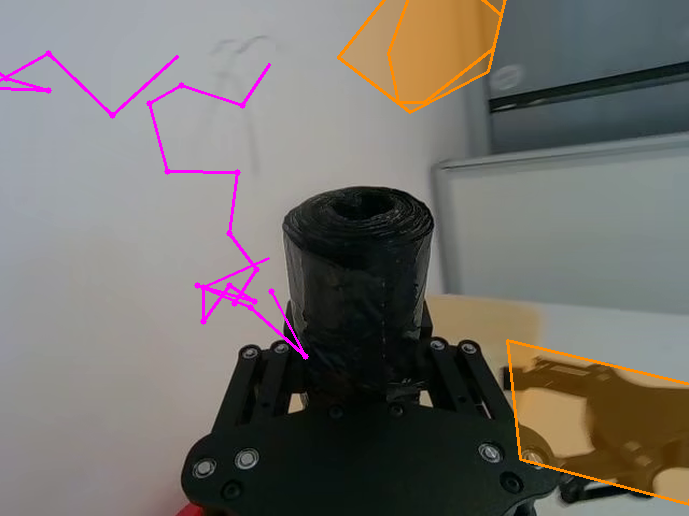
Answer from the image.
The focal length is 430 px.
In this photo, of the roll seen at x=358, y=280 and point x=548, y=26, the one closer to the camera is the roll seen at x=358, y=280.
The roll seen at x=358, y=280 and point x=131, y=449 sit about 12.8 inches from each other.
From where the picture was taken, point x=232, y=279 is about 17.2 inches away.
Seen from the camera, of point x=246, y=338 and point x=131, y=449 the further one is point x=246, y=338.
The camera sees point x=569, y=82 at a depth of 40.0 inches.
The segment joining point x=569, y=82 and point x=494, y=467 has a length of 45.1 inches.
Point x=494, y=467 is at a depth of 4.3 inches.
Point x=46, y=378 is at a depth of 11.5 inches.
